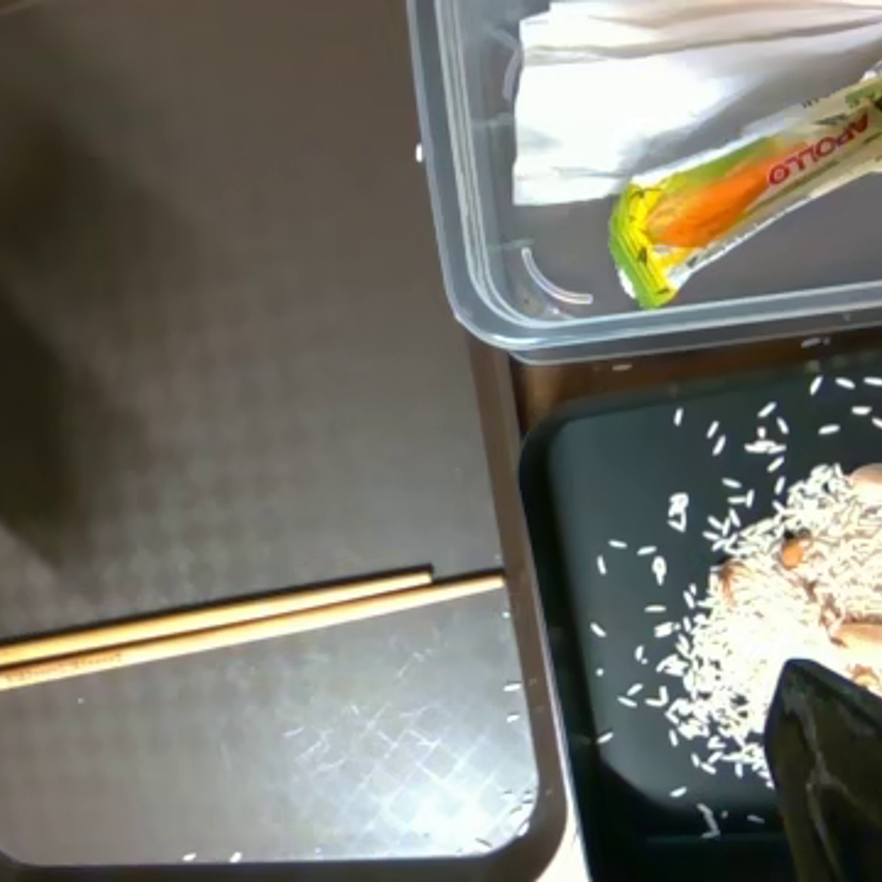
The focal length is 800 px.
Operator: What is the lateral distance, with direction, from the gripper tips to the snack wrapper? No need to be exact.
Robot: Measured left/right from the fingertips, the snack wrapper sits 11 cm to the right.
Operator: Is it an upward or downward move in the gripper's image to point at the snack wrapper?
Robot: To aim directly at the snack wrapper, the end effector must shift, in its own camera frame, up.
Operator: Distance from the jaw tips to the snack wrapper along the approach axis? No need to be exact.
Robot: The forward distance from the fingertips along the approach axis to the snack wrapper is 19 cm.
